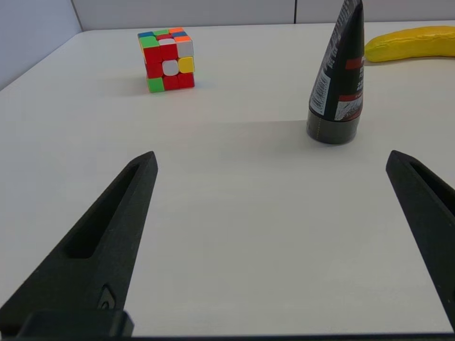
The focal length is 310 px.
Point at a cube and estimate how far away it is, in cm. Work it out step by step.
Position in the image: (167, 44)
Endpoints: (163, 29), (172, 89)
Size in pixels = √((172 − 163)² + (89 − 29)²) = 61 px
True size ≈ 7.1 cm
Distance = focal length × true size / size in pixels = 310 × 7.1 / 61 = 36.1 cm
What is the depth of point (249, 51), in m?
0.470
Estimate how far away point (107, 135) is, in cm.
30.7
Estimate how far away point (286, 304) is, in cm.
17.3
